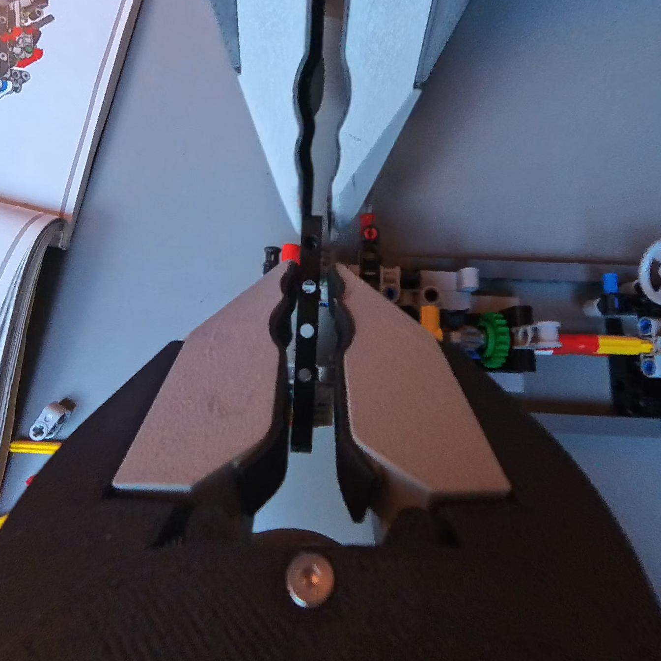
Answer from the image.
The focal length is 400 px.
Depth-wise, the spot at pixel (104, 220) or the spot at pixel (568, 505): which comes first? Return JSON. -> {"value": "spot at pixel (568, 505)"}
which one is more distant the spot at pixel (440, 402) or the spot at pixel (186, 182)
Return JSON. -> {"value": "spot at pixel (186, 182)"}
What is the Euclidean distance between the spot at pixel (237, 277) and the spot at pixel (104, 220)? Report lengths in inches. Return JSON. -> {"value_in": 2.8}
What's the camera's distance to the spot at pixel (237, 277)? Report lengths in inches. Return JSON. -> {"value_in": 7.1}
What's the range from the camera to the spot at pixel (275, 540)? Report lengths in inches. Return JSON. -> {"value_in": 6.7}
